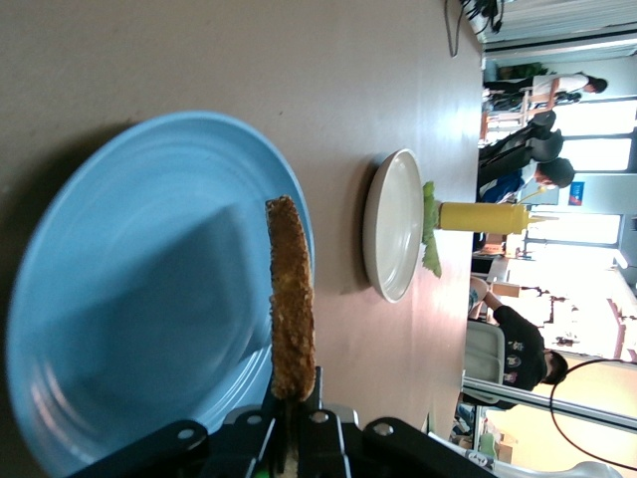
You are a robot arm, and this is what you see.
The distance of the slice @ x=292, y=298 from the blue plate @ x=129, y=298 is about 10.3 centimeters.
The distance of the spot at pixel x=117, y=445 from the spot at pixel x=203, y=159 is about 15.2 centimeters.
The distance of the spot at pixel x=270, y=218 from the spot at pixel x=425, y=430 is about 97.1 centimeters.
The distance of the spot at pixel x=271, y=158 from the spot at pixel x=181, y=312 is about 11.2 centimeters.
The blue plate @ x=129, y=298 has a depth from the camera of 18.6 centimeters.
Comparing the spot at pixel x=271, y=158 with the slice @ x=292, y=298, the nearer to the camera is the slice @ x=292, y=298.
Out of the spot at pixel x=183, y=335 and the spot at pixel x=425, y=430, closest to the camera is the spot at pixel x=183, y=335.
